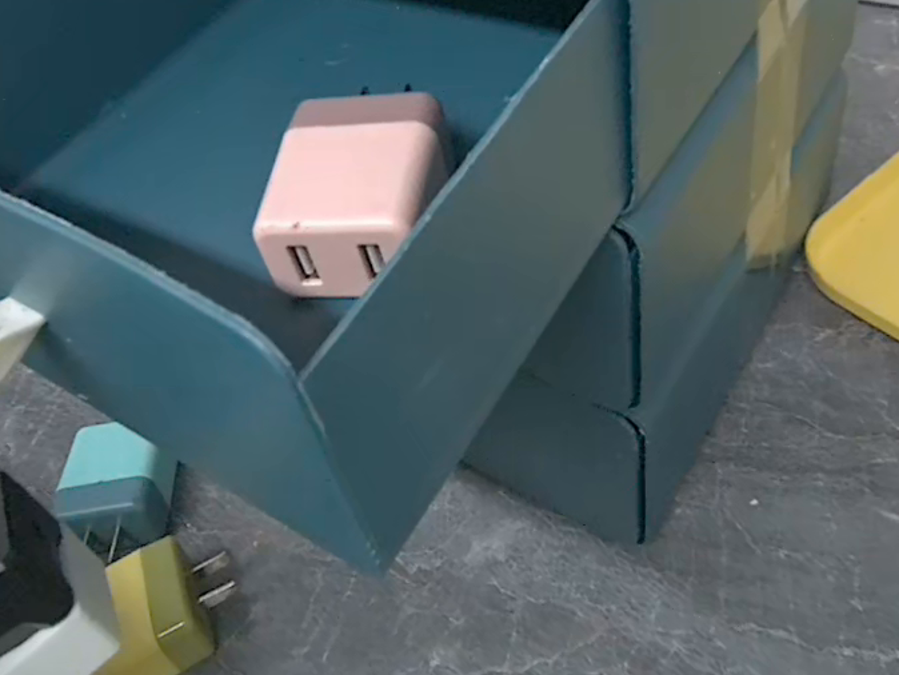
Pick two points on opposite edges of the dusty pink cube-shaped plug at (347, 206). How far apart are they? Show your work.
True size ~ 5.1 cm
Edge pixels: (318, 296), (384, 95)
Size in pixels = sqrt((384 - 318)**2 + (296 - 95)**2) = 212 px
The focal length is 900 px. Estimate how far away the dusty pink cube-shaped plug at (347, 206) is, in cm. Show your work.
Distance from the camera = focal length * true size / size in pixels = 900 * 5.1 / 212 = 21.7 cm
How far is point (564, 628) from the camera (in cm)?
31.7
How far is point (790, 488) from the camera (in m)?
0.338
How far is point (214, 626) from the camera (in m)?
0.342
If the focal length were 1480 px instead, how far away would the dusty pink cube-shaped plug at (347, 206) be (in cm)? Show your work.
Distance from the camera = focal length * true size / size in pixels = 1480 * 5.1 / 212 = 35.6 cm
